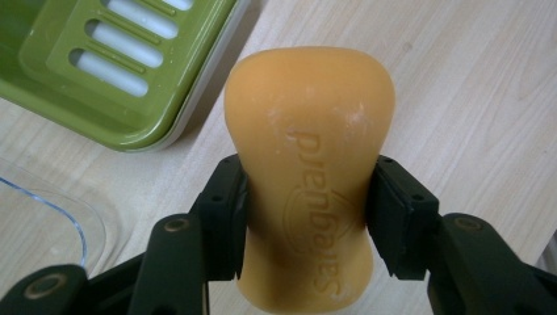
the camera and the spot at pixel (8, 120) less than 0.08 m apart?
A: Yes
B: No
B

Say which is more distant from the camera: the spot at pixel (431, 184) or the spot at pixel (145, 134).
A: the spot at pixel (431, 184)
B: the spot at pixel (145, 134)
A

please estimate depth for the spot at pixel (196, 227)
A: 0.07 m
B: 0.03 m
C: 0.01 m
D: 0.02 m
A

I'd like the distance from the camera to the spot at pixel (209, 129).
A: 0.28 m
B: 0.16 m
B

